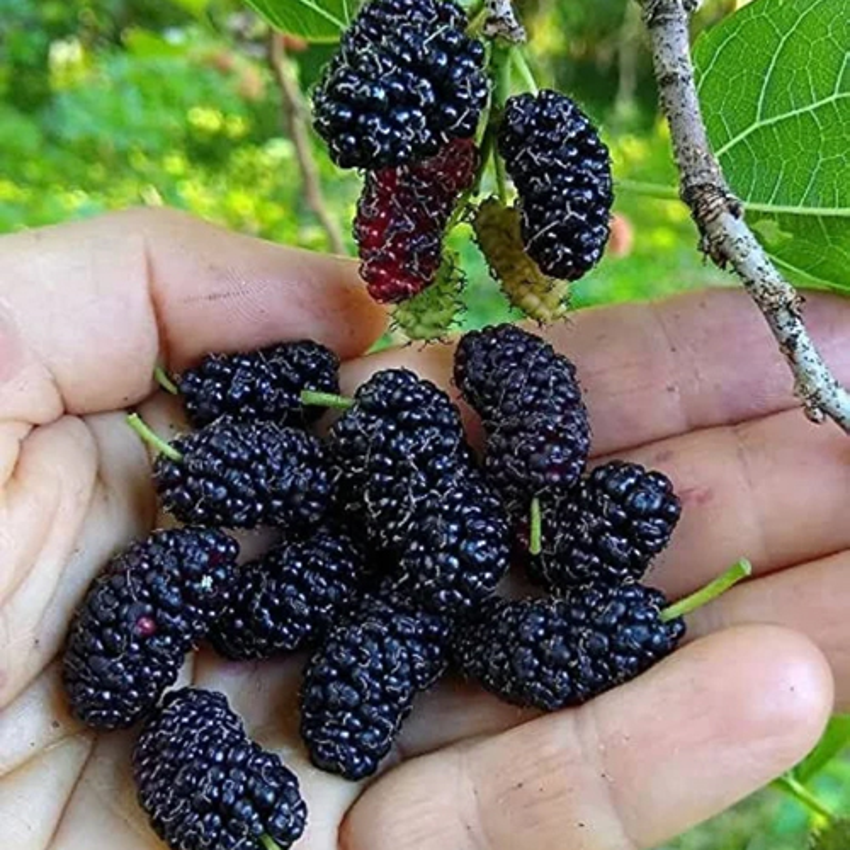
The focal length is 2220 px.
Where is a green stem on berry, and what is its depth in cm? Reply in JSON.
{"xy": [709, 590], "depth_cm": 28.7}
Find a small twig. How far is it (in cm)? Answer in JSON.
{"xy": [301, 140], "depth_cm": 38.1}
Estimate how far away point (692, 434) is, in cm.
32.0
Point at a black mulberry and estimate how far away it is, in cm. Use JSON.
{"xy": [566, 643], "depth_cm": 28.8}
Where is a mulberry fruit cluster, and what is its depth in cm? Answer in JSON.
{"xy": [558, 182], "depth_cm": 27.0}
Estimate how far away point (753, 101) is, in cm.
29.0
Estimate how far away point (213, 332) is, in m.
0.32
